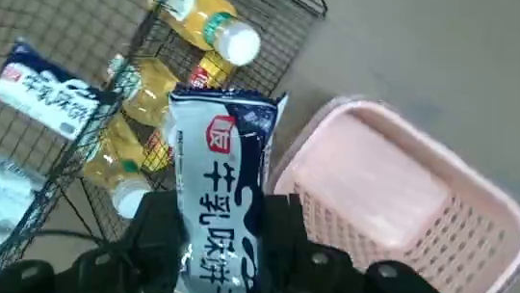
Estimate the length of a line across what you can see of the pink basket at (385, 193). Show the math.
True size ≈ 29.6 cm
Edge pixels: (298, 138), (509, 283)
Size in pixels = √((509 - 298)² + (283 - 138)²) = 256 px
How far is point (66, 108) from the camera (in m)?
0.262
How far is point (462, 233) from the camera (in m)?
0.519
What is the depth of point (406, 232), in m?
0.602
